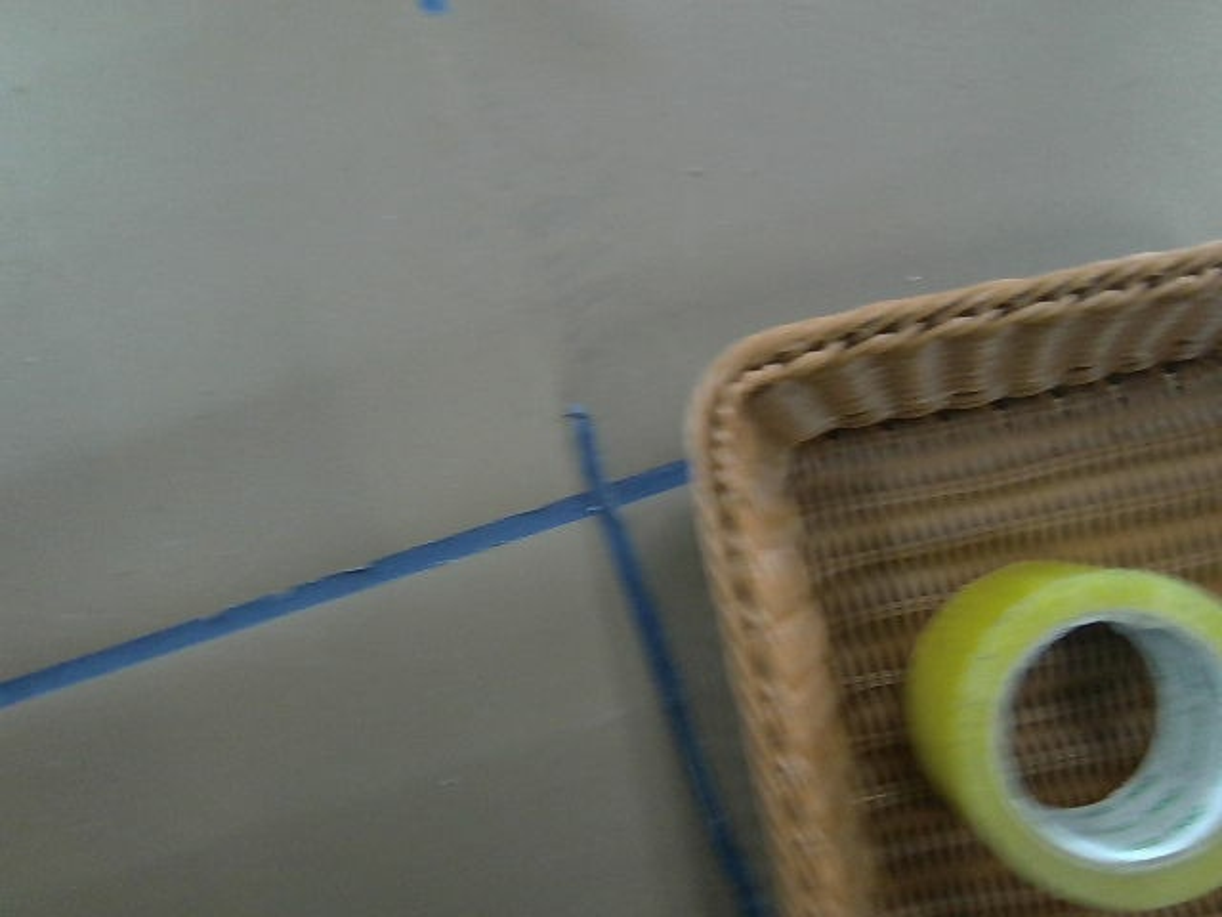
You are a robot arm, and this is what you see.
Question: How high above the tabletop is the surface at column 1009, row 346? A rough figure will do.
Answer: 49 millimetres

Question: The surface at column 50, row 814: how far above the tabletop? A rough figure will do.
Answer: 0 millimetres

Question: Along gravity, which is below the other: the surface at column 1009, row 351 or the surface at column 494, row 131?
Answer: the surface at column 494, row 131

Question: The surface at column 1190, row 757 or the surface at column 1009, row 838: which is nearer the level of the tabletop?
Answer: the surface at column 1190, row 757

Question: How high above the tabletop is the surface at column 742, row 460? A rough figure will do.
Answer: 59 millimetres

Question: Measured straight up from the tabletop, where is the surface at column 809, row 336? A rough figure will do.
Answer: 65 millimetres

